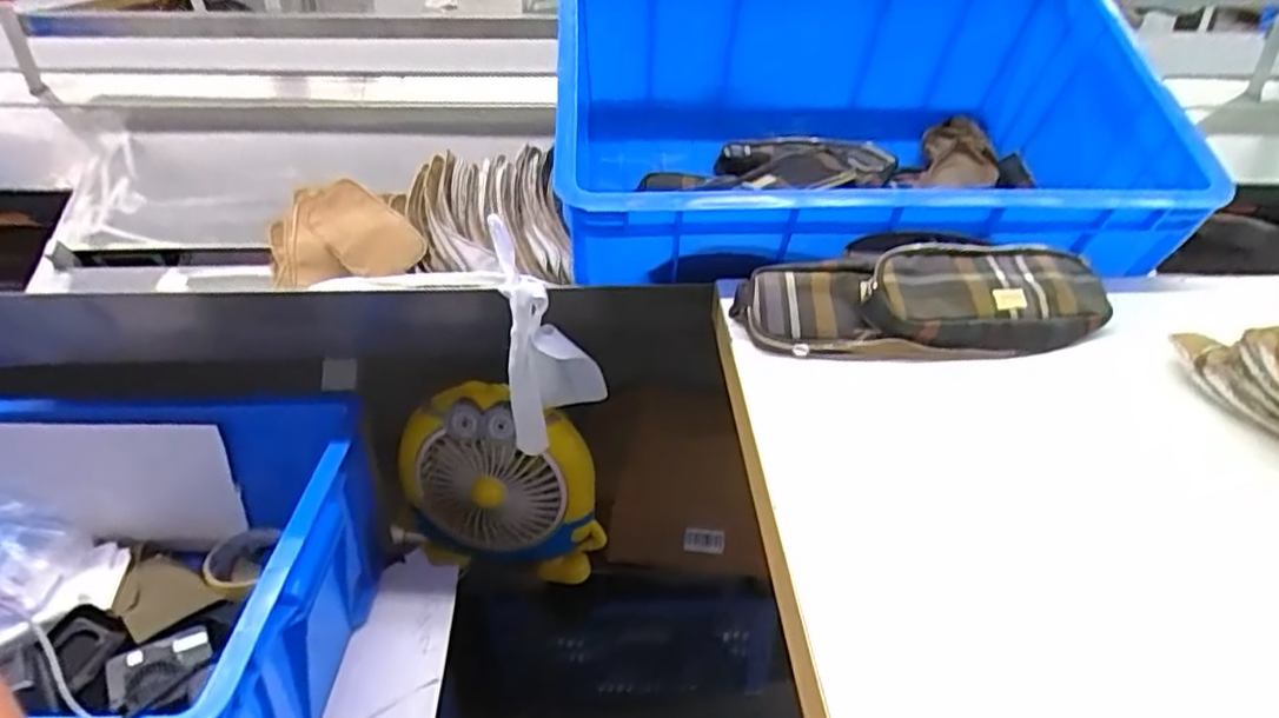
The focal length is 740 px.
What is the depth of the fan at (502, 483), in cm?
90.5
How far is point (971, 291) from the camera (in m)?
0.497
